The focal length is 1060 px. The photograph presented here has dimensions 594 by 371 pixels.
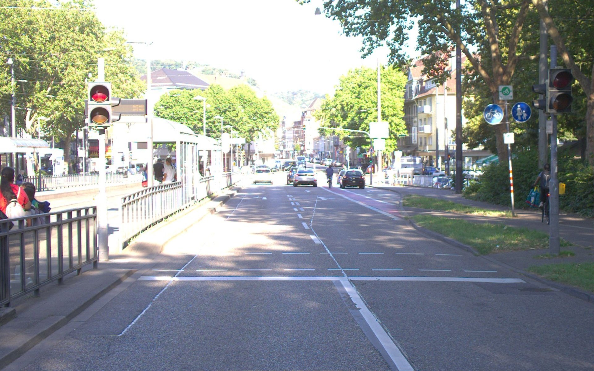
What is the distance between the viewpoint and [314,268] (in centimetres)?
1730

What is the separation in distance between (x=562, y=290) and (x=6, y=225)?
7.66m

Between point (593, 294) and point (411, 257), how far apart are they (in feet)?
20.4

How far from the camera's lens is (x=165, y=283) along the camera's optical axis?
1501 centimetres

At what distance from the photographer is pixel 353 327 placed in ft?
35.5

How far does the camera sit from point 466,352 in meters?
9.36

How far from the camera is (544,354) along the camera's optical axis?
30.5 ft

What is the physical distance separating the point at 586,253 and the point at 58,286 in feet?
31.6

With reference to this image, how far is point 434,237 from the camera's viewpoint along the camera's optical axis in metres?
25.4

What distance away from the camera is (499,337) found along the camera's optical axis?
10263mm

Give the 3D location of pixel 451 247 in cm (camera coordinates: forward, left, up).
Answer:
(2210, -326, -136)

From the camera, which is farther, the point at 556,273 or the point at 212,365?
the point at 556,273

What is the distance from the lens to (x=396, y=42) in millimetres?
51397

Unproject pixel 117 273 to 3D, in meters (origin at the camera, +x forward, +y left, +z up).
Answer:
(15.76, 2.64, -1.35)

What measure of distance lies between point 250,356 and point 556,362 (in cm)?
256

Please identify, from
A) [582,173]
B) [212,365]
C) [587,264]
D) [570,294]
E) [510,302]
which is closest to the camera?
[212,365]

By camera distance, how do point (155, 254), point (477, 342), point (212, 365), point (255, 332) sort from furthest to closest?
1. point (155, 254)
2. point (255, 332)
3. point (477, 342)
4. point (212, 365)

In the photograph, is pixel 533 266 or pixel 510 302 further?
pixel 533 266

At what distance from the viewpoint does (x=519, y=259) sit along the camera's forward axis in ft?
61.9

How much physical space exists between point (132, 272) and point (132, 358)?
22.3ft

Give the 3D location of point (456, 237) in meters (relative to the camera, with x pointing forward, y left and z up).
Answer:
(24.04, -3.67, -1.26)

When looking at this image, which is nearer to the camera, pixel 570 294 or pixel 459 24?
pixel 570 294

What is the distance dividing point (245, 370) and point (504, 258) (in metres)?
11.4
